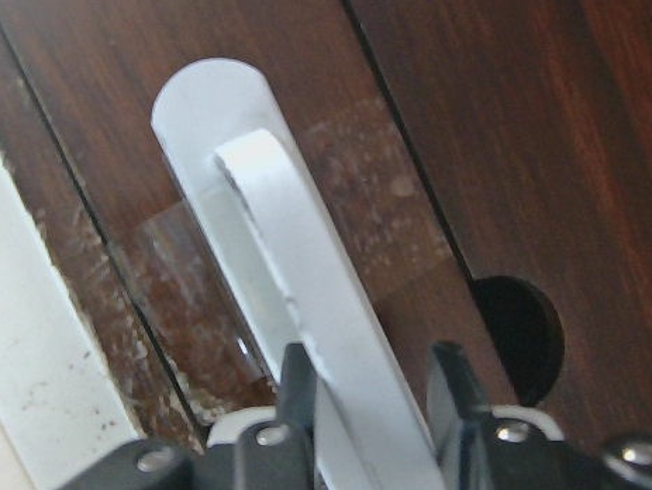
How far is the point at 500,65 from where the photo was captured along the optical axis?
0.581 feet

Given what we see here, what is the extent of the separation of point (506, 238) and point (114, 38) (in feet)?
0.37

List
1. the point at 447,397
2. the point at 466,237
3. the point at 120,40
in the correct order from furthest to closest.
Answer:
1. the point at 466,237
2. the point at 120,40
3. the point at 447,397

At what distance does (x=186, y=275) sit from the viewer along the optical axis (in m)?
0.16

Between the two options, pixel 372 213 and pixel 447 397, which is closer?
pixel 447 397

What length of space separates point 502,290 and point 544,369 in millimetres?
25

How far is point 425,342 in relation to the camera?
17.5 centimetres

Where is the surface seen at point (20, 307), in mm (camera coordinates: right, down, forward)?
(-74, 15, 160)

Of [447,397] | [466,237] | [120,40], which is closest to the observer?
[447,397]

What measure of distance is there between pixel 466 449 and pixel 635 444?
2.9cm

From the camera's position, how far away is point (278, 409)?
12.2 centimetres

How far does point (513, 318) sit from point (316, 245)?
0.07m

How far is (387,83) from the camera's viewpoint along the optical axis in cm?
17.1

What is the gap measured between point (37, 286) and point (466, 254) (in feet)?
0.36

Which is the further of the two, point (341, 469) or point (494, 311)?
point (494, 311)

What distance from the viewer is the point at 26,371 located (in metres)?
0.16

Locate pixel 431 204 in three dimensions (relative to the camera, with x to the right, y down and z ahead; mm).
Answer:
(28, -11, 175)

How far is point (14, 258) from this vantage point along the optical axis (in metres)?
0.16

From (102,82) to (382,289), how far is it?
86mm

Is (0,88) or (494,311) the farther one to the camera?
(494,311)

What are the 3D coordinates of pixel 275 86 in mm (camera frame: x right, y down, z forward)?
(-13, -40, 164)

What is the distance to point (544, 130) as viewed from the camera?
181mm

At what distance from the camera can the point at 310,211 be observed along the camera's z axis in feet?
0.43
